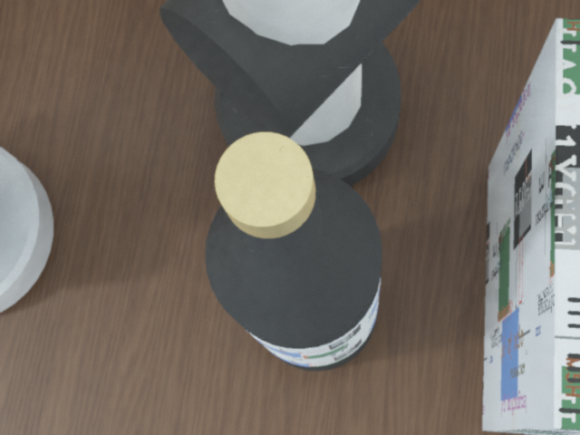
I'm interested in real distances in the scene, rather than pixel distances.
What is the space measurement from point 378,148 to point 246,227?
28.6cm

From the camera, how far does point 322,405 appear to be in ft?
1.83

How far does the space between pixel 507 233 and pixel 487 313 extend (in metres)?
0.08

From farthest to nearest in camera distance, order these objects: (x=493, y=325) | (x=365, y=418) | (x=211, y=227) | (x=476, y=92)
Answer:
(x=476, y=92), (x=365, y=418), (x=493, y=325), (x=211, y=227)

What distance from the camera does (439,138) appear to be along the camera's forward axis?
590 mm

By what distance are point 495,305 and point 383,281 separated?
80 millimetres

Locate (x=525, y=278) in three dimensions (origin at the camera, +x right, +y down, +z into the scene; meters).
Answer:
(0.108, 0.028, 0.418)

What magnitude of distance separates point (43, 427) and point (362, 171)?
25.4 cm

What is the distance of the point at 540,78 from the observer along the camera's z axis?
1.327 feet

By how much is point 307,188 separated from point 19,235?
33.2 centimetres

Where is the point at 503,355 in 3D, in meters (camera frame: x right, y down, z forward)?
(0.111, 0.072, 0.474)

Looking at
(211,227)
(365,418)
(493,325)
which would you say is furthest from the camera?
(365,418)

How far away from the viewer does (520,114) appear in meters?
0.46

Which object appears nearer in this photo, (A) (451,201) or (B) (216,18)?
(B) (216,18)

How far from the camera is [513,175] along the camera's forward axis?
18.57 inches

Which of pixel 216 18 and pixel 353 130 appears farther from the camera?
pixel 353 130

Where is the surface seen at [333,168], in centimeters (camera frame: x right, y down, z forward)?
(2.7, -3.0, 55.4)

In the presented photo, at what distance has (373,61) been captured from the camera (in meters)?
0.57

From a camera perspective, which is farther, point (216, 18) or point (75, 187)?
point (75, 187)

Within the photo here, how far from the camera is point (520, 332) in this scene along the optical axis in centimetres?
42.3

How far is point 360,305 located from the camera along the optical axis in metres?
0.38

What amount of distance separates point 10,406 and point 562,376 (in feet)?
1.20

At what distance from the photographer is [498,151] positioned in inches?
21.03
